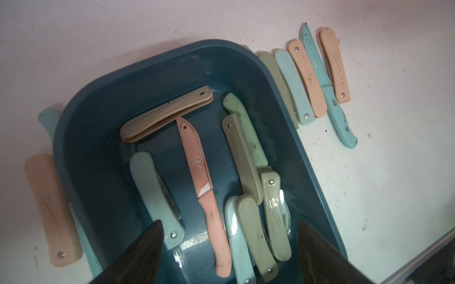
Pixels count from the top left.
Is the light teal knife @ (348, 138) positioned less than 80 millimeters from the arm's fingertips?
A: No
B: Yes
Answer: A
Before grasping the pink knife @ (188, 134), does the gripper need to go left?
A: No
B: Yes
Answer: B
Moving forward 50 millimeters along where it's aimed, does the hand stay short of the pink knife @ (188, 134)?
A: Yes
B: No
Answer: A
